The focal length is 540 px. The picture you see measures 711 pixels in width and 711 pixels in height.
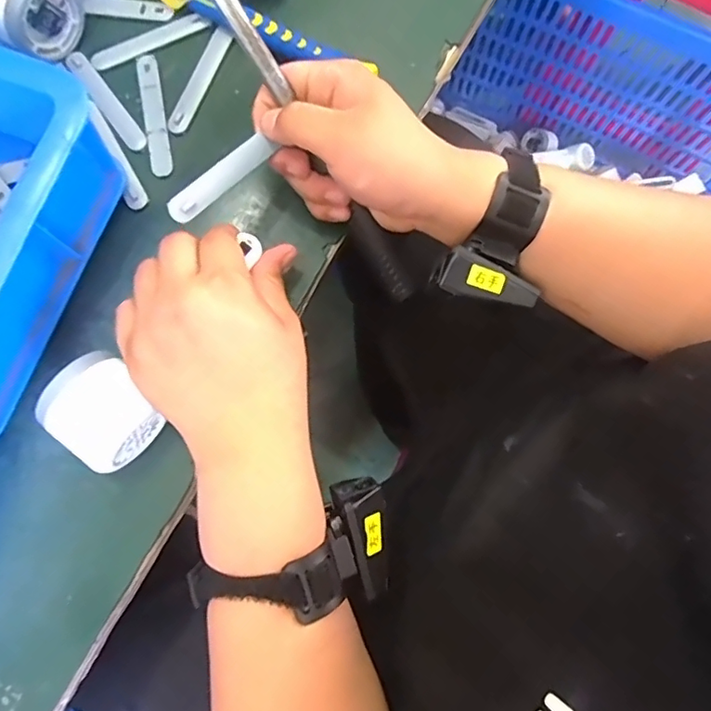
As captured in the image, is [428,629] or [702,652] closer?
[702,652]

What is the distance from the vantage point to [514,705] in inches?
8.79

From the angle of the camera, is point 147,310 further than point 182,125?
No

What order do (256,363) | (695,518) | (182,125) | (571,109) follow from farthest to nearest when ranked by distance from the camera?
(571,109) > (182,125) > (256,363) > (695,518)

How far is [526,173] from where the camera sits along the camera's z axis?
332 millimetres

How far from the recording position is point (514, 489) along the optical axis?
0.336 metres

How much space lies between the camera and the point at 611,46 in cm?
88.1

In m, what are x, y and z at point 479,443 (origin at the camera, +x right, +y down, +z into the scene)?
(0.097, 0.069, 0.424)

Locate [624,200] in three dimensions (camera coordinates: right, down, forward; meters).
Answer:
(0.168, -0.097, 0.338)

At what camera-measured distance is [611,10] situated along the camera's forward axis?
0.827m

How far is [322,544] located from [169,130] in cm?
30.8

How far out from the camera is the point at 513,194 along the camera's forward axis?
0.326 m

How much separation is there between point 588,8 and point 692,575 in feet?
2.982

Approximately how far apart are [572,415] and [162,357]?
0.821 feet

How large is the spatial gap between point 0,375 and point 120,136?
0.618 feet

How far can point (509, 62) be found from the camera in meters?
1.029

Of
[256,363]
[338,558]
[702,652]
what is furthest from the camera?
[338,558]

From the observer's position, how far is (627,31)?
2.774 feet

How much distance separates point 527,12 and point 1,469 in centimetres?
99.5

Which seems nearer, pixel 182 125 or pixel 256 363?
pixel 256 363

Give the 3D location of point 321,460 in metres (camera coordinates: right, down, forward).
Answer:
(-0.066, 0.206, 1.056)

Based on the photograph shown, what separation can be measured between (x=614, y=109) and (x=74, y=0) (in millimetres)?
944

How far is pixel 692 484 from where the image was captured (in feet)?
0.802
